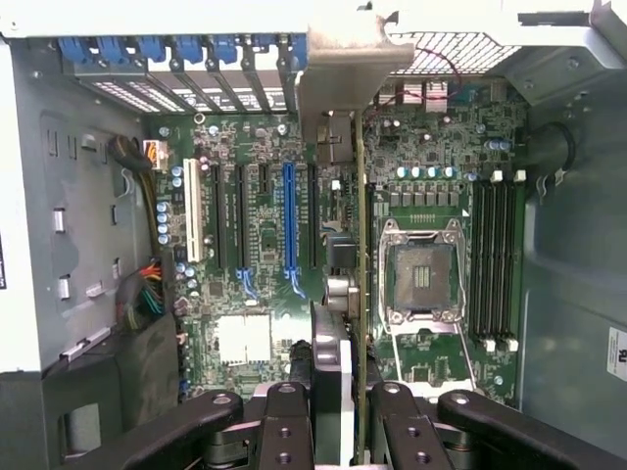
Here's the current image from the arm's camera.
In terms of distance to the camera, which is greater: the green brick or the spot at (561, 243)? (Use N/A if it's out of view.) N/A
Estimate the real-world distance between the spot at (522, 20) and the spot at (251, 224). 235 mm.
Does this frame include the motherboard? Yes.
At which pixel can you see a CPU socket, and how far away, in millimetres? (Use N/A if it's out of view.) (421, 274), 341 mm
